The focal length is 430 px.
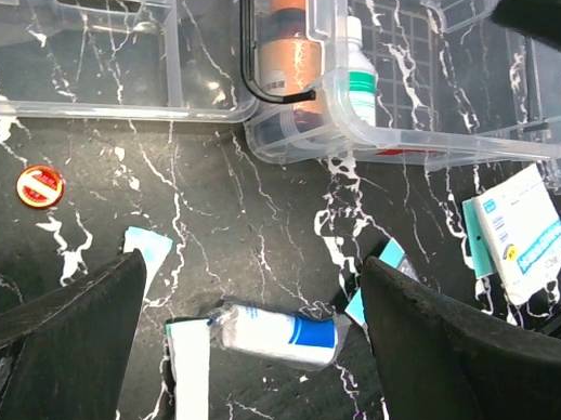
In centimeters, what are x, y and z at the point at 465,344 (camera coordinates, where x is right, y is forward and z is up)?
(3.3, 7.7, -2.4)

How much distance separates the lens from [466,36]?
1.409ft

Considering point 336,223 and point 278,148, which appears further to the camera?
point 336,223

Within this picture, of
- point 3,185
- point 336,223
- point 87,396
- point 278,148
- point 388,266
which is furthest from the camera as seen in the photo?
point 336,223

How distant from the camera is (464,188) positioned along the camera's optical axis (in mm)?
422

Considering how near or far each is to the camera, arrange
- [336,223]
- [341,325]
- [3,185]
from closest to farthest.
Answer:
[3,185]
[341,325]
[336,223]

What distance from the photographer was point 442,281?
1.332 feet

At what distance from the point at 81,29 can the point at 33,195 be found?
0.360 ft

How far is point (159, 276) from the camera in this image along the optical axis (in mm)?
282

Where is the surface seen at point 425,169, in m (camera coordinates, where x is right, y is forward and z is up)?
(0.133, 0.398, 0.037)

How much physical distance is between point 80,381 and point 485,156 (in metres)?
0.257

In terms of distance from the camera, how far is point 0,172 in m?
0.238

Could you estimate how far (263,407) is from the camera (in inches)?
12.44

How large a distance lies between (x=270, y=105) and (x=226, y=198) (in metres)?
0.073

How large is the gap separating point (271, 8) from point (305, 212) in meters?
0.152

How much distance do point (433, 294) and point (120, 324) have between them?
0.286 feet

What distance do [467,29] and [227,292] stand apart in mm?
350

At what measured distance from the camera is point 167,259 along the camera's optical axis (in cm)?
28.4

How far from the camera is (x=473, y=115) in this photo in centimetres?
43.1

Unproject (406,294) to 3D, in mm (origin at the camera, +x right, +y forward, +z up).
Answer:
(31, 105, -21)

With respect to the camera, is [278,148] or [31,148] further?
[278,148]

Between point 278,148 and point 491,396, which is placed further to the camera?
point 278,148

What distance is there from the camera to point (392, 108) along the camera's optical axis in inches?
15.03
